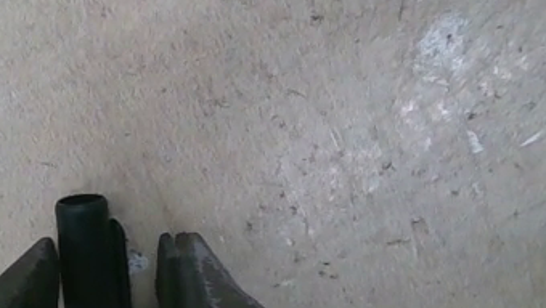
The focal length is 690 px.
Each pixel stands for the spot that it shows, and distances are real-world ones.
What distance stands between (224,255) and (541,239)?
0.072 meters

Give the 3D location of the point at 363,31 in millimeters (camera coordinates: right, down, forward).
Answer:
(18, -26, 150)

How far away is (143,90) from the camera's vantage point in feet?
0.470

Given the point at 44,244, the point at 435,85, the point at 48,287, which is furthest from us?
the point at 435,85

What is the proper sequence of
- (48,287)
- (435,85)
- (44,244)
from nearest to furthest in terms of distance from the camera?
1. (48,287)
2. (44,244)
3. (435,85)

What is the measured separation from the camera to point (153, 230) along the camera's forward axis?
14.9 cm

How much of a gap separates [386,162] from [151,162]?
0.051 m

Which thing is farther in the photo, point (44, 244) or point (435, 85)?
point (435, 85)

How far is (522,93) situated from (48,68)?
4.01 inches

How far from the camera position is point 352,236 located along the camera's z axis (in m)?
0.158

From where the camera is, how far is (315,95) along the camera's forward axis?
0.150m

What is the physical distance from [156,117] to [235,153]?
0.061 feet

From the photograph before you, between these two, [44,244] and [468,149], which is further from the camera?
[468,149]

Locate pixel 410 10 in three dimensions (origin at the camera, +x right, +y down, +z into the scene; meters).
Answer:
(0.028, -0.030, 0.151)

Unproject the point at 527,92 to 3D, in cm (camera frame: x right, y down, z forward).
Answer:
(5.4, -1.4, 15.9)

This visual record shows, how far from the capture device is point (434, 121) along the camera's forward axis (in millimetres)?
157

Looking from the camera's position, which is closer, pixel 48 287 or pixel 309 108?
pixel 48 287

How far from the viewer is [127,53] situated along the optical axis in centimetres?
14.1

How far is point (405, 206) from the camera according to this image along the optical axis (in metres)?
0.159

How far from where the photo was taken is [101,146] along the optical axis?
144 millimetres

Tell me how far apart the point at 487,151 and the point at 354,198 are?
0.031 meters

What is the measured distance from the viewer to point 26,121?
14.0 centimetres
